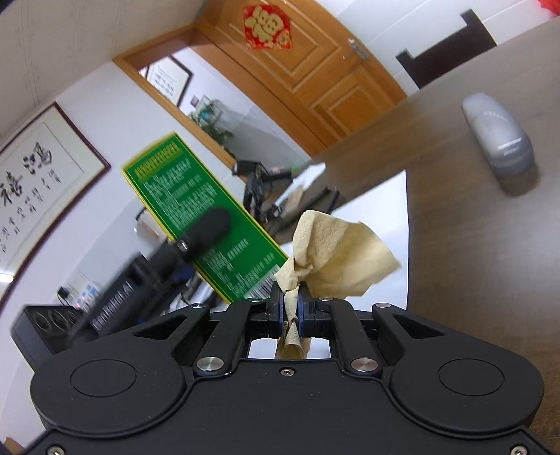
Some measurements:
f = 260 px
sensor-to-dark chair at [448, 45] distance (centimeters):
62
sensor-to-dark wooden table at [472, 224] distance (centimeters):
17
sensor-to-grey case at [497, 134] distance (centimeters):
16
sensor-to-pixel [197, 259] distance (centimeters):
17
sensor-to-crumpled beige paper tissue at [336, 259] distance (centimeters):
14
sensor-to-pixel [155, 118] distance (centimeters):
130
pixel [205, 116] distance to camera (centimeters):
255
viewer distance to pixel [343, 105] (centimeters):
172
